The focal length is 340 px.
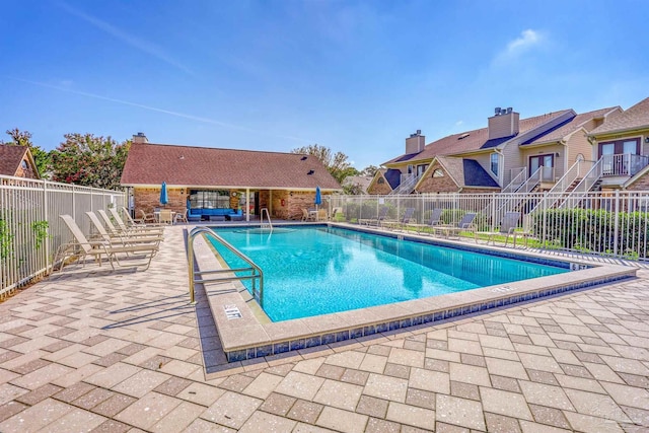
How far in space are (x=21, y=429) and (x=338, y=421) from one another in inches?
74.5

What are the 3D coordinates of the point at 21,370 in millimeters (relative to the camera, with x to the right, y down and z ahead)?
(-2412, 1228, 2674)

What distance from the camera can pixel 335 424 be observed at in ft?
6.81

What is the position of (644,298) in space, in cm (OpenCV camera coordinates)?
(475, 122, 498)

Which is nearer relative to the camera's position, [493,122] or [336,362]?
[336,362]

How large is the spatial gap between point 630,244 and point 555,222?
72.1 inches

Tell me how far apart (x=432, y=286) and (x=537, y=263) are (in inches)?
138

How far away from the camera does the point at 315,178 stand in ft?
76.7

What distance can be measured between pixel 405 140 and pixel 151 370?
3163cm

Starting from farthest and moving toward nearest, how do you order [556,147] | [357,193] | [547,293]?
[357,193] > [556,147] > [547,293]

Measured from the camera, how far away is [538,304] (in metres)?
4.57

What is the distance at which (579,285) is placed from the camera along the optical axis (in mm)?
5504

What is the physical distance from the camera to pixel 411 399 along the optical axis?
7.73ft

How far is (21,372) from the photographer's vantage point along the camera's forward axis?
2645 millimetres

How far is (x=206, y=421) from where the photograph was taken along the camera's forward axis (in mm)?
2086

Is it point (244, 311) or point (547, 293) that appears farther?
point (547, 293)

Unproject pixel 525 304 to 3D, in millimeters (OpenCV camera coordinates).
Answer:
(2744, 1203, 4574)

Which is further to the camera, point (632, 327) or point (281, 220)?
point (281, 220)

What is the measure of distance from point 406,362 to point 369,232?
12.6 m

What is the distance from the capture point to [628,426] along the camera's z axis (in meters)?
2.10

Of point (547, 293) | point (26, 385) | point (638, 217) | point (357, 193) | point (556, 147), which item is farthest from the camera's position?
point (357, 193)

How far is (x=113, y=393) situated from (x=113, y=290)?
312cm

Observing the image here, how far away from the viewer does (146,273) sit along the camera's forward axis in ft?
20.3
